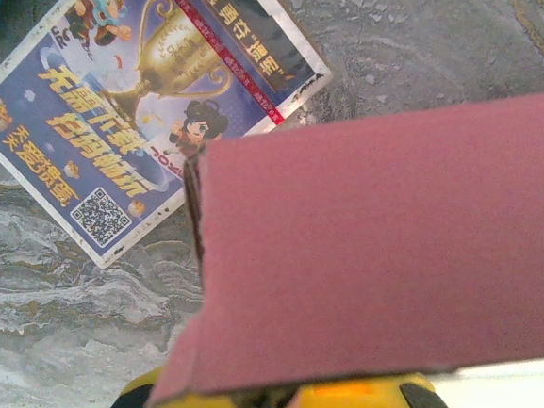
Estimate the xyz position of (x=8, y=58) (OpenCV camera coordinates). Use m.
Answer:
(-0.070, -0.039, 0.098)

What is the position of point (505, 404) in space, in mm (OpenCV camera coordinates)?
(89, 76, 138)

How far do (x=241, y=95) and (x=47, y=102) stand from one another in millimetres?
53

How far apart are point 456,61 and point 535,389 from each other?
122mm

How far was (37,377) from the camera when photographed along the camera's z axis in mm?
147

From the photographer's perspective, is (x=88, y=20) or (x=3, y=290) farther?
(x=3, y=290)

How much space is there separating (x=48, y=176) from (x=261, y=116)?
0.210ft

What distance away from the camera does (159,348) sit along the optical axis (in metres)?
0.140

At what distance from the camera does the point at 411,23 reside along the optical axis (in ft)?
0.352

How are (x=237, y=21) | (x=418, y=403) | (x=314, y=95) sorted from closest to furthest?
(x=418, y=403), (x=237, y=21), (x=314, y=95)

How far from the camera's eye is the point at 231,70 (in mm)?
95

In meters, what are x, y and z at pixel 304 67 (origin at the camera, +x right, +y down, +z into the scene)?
(0.008, -0.035, 0.094)

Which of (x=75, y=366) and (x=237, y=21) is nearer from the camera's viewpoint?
(x=237, y=21)

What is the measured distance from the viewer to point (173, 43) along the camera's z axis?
9.4 cm

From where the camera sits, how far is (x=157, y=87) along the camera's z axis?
0.319ft

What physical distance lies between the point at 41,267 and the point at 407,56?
14.3cm

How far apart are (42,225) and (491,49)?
15.6cm

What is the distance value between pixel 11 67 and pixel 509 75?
0.141 m

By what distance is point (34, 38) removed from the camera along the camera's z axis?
9.6 cm

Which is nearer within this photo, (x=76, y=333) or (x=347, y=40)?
(x=347, y=40)

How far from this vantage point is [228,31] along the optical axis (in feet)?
0.305

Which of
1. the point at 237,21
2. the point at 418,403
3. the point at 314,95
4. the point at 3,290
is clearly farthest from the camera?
the point at 3,290

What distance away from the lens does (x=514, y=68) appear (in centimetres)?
10.9
